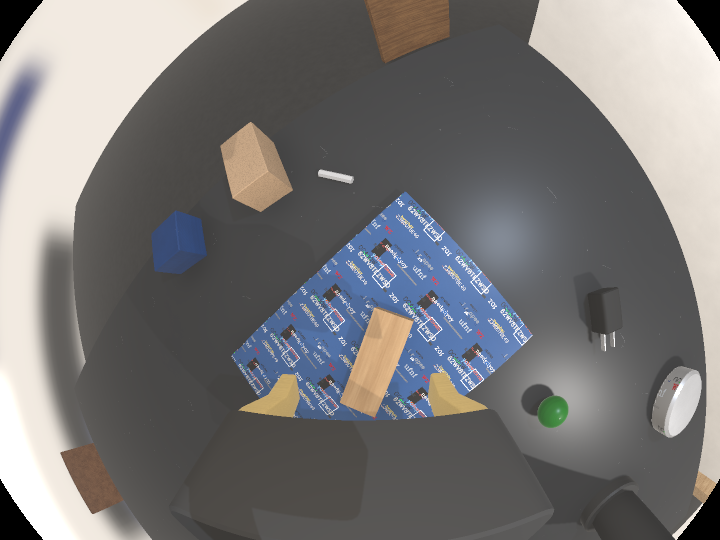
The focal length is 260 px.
Left/right offset of the ball with respect to the end effector in cm? Round it.
right: 16
How much farther forward along the gripper's pointing direction is the block at (376, 360) than the fingertips in cm? Round it. Leave out the unit.
6
In the tool frame, what is the left/right and up/down move toward the plug in cm? Round it.
right: 21, up: 3
whats the distance gripper tips -> the box at (254, 168)
Answer in cm. Round it. Leave out the unit.
21
how far sideways is the book from the tool tip
Answer in cm. Round it.
right: 3
In the wrist view, how should the gripper be shifted to sit in line with the block at (178, 243) in cm? Round it.
left: 21, up: 8
